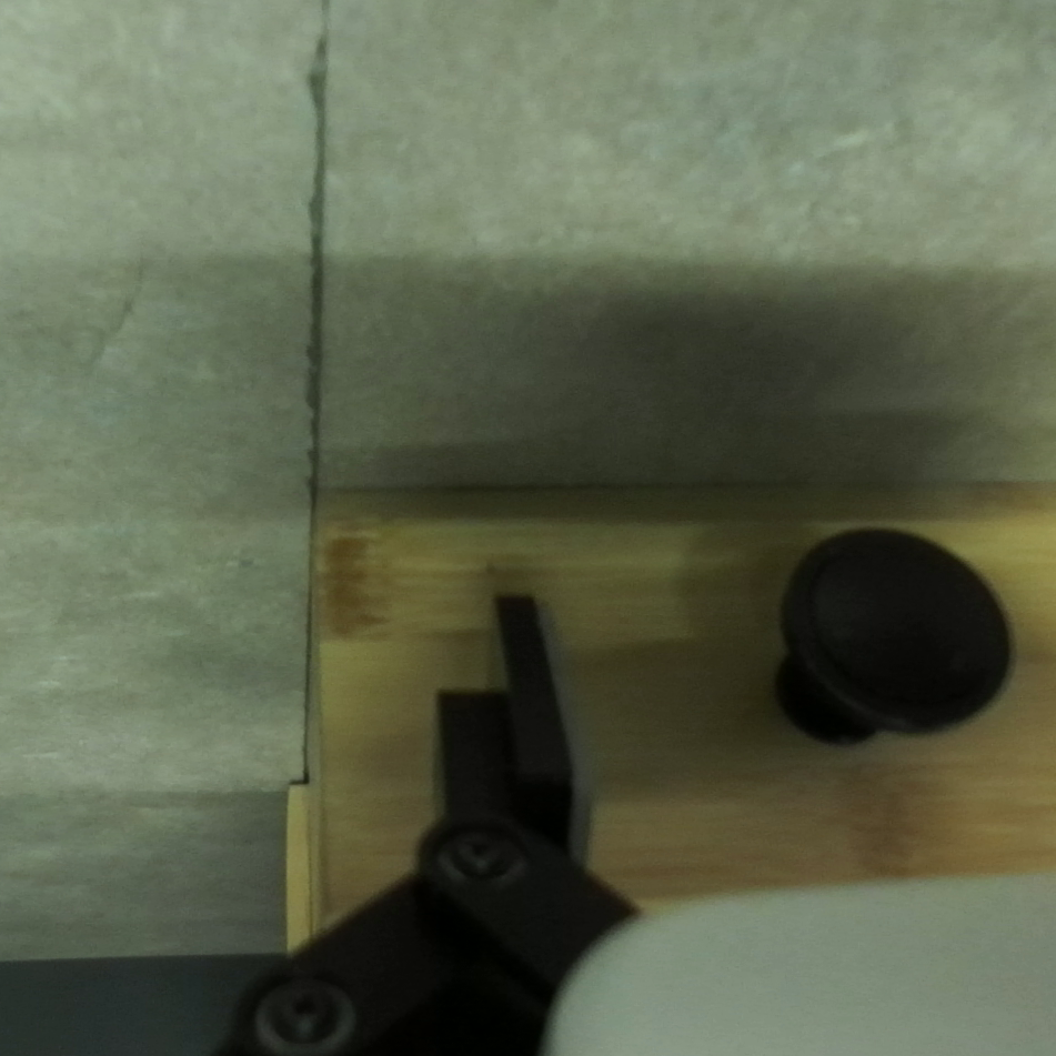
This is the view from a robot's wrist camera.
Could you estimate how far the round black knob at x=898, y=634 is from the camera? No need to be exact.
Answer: 6 inches
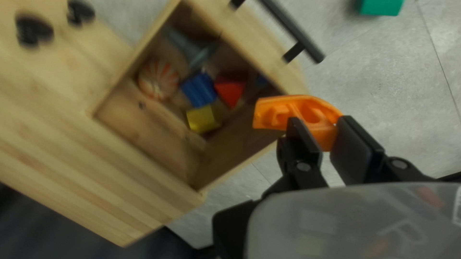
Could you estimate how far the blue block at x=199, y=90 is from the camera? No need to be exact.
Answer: 13 inches
